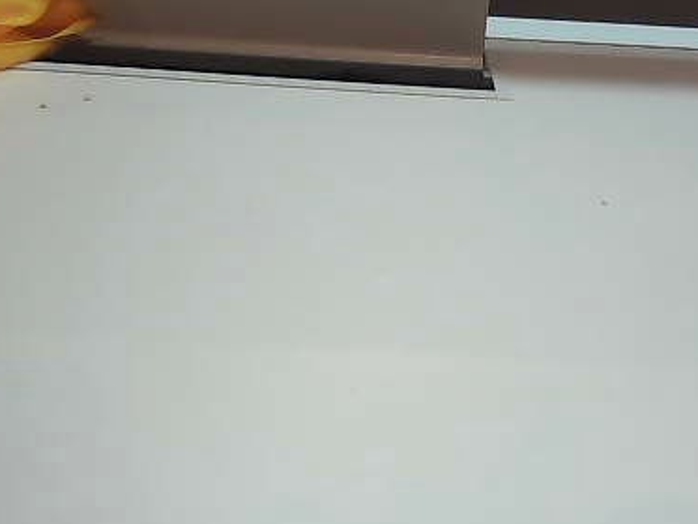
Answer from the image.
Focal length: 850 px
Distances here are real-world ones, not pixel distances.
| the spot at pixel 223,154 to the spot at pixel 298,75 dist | 6.3 inches. |
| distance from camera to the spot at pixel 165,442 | 12.2 inches. |
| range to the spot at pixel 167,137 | 21.8 inches. |
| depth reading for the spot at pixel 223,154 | 21.1 inches. |
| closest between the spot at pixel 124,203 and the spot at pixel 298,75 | The spot at pixel 124,203. |
